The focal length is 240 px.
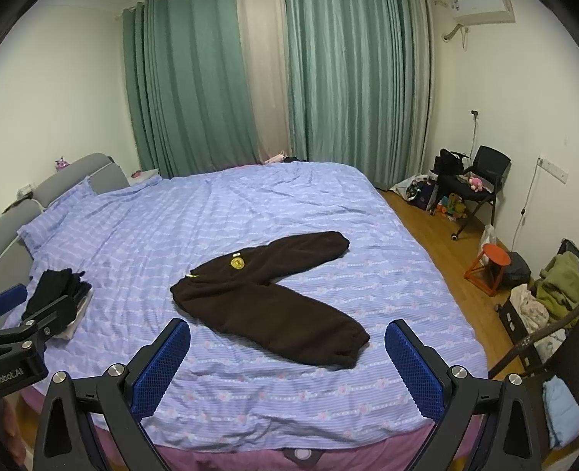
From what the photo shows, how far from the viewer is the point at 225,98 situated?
2062 millimetres

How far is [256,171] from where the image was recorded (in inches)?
62.75

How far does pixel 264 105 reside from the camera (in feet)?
6.921

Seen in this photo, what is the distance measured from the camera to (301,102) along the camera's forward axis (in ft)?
6.846

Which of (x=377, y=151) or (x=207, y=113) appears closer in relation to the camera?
(x=207, y=113)

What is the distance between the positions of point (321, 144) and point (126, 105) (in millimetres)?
2337

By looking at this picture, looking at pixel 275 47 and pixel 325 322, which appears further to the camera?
pixel 275 47

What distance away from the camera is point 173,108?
6.737ft

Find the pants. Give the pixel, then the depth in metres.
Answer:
[269, 297], 0.625 metres

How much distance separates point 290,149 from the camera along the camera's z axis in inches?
93.79

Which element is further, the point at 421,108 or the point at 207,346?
the point at 421,108

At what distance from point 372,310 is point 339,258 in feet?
0.768

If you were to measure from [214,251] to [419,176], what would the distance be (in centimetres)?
234.9

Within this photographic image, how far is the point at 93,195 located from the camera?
119.8 cm

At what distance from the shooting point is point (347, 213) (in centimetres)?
103.8

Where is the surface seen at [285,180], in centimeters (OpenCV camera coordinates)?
(-2.6, -33.4, 140.8)

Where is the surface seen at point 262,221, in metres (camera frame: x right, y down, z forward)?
(-0.113, -0.057, 0.972)

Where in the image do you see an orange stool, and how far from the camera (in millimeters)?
(490,268), 1320 millimeters

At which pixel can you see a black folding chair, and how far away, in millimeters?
(486, 174), 1601 millimeters

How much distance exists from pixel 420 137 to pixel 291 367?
2.730m
